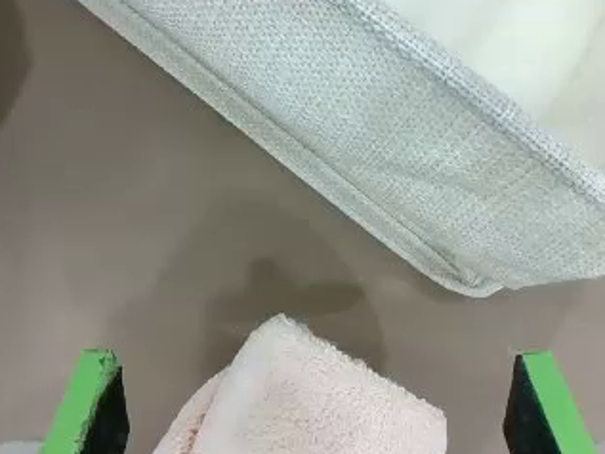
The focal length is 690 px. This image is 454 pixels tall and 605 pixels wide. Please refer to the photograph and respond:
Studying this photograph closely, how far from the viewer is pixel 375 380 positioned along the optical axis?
19.3 centimetres

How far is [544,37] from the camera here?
0.267 metres

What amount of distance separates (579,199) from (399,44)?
0.172 ft

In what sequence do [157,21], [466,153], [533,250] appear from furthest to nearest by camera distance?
[157,21] → [533,250] → [466,153]

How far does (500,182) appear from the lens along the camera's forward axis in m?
0.161

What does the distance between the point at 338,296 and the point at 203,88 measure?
0.294 feet

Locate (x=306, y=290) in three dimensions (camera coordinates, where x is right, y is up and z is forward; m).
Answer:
(0.001, -0.023, 0.250)

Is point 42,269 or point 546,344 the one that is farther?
point 546,344

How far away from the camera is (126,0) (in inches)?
8.20

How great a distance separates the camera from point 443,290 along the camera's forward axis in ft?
0.844

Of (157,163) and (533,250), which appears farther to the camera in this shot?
(157,163)

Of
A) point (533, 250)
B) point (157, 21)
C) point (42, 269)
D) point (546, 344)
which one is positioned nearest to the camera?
point (533, 250)

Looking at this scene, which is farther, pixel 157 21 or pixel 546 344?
pixel 546 344

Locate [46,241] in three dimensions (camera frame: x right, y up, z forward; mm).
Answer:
(-92, -6, 237)

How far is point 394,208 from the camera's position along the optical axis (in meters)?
0.226

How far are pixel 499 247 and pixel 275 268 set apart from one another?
87mm

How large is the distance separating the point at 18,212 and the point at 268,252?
0.303ft

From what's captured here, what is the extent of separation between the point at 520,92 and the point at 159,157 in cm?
14.3

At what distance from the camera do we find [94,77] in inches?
9.53

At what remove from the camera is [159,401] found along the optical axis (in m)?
0.241

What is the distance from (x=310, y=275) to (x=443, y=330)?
5.6cm

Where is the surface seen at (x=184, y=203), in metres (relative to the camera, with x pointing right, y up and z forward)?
(-0.042, 0.008, 0.245)

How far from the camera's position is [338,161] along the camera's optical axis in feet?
0.716
